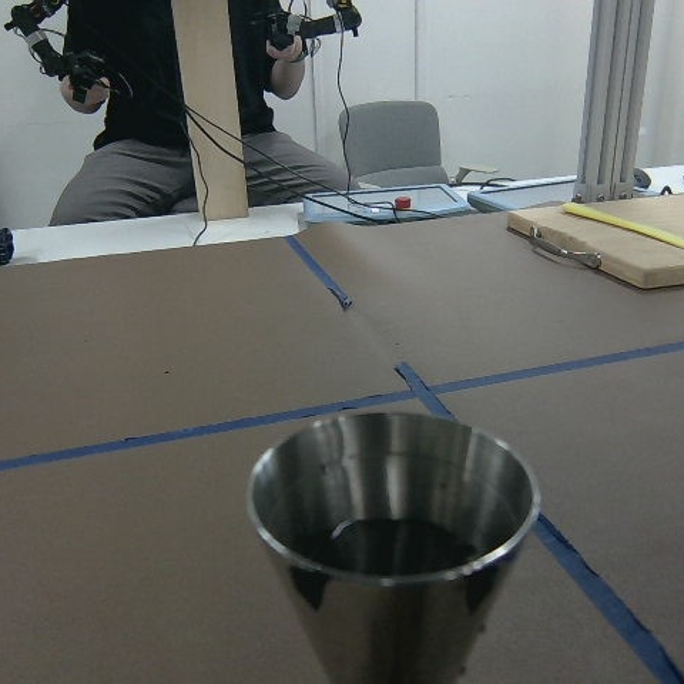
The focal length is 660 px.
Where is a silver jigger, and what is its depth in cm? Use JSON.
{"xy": [392, 519], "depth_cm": 13.1}
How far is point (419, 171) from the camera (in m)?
2.533
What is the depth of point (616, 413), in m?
0.361
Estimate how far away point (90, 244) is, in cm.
117.9
